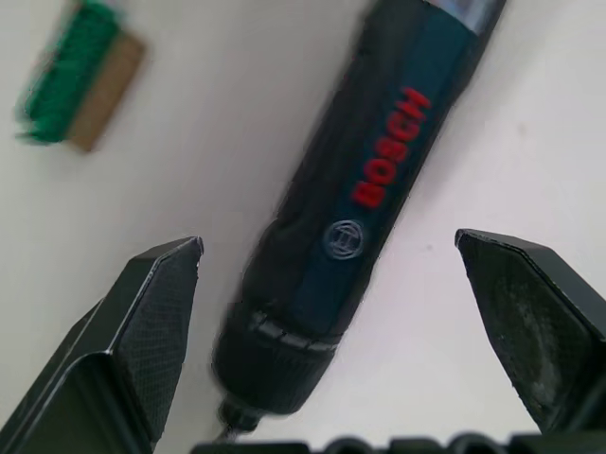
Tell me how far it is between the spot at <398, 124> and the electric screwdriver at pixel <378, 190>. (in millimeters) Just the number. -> 20
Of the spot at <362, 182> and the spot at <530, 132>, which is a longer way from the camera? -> spot at <530, 132>
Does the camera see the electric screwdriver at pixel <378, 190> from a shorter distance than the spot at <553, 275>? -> no
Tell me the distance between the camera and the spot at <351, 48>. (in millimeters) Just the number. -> 127
